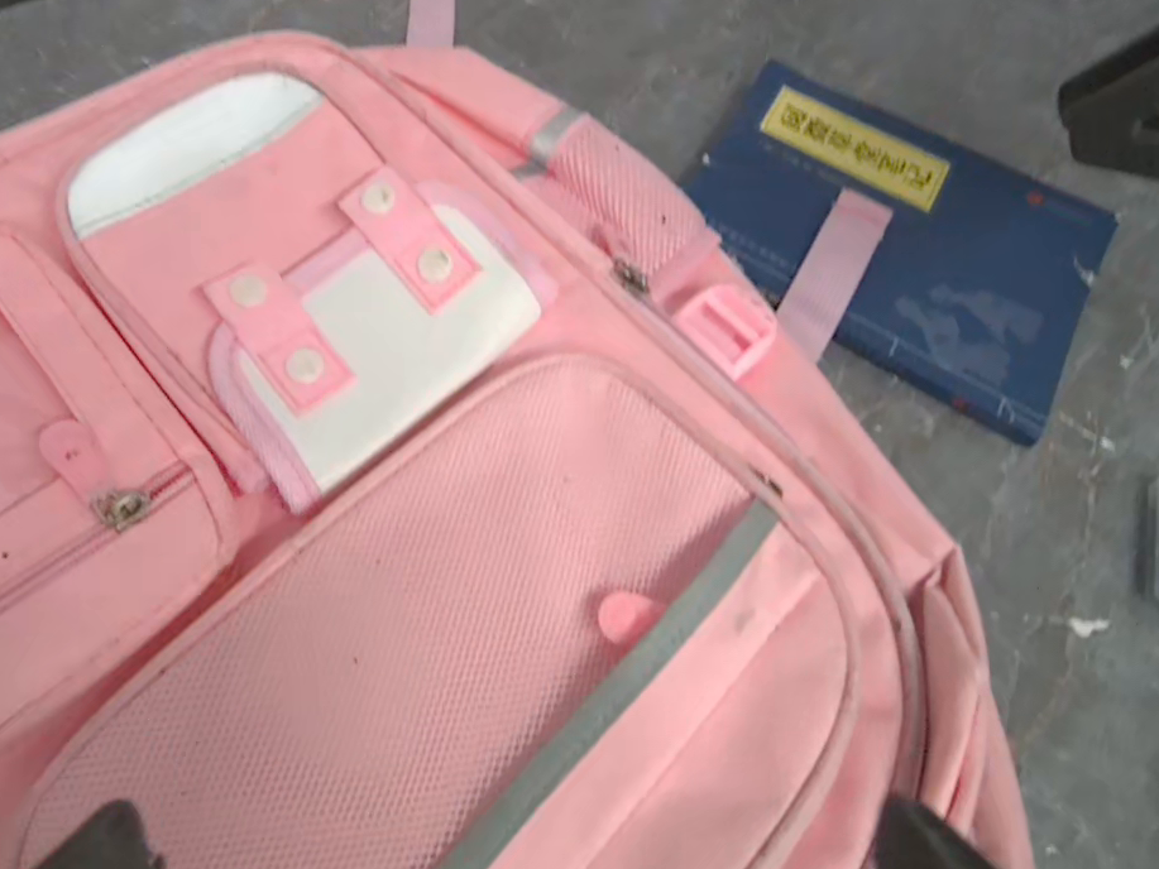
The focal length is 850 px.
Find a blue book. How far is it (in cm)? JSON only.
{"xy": [992, 250], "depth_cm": 40.5}
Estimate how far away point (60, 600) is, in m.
0.237
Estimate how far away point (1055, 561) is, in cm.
33.9
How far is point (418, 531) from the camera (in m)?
0.257
